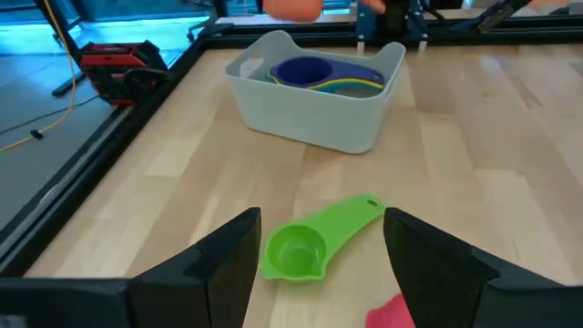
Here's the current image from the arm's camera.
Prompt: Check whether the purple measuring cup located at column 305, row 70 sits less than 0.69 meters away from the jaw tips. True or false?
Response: true

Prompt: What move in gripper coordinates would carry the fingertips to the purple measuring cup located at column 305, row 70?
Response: right: 0.4 centimeters, up: 4.2 centimeters, forward: 31.0 centimeters

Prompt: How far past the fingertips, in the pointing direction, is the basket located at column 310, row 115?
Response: 23.0 centimeters

